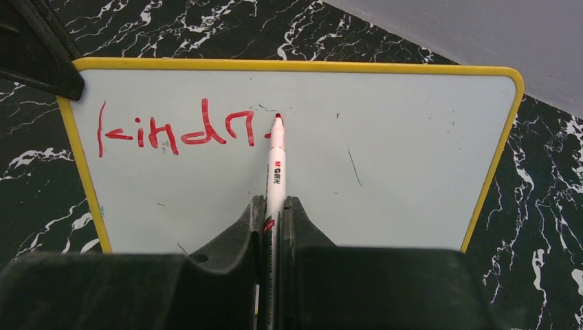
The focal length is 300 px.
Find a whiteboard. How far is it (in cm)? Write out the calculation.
Pixel: (397, 126)
Endpoints: (74, 154), (497, 161)
Apparent size = sqrt((497 - 74)^2 + (161 - 154)^2) = 423 px
Physical size ≈ 29.1 cm
Depth = focal length * physical size / apparent size = 300 * 29.1 / 423 = 20.6 cm
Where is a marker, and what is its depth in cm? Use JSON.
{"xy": [276, 195], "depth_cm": 14.3}
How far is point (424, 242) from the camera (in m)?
0.25
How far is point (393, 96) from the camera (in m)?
0.19
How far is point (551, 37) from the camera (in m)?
0.43
